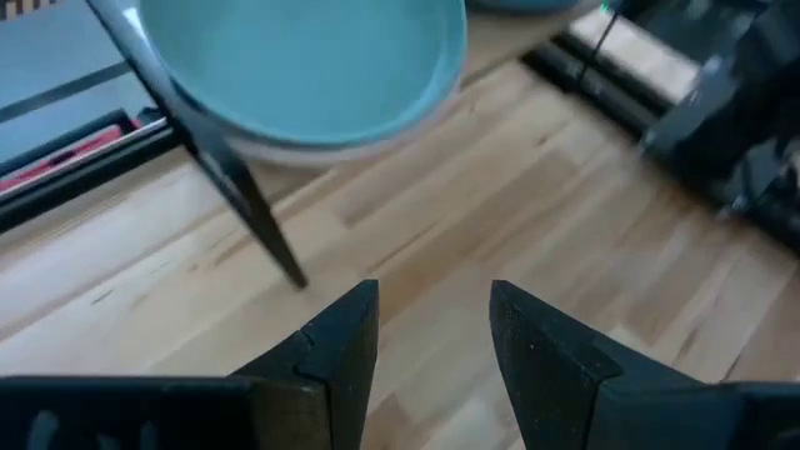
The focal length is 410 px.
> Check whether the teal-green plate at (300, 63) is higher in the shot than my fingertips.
yes
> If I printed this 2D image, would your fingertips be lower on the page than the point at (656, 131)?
yes
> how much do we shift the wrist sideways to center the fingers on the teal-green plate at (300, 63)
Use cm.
left 7
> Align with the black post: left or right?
left
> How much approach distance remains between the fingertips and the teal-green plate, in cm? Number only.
18
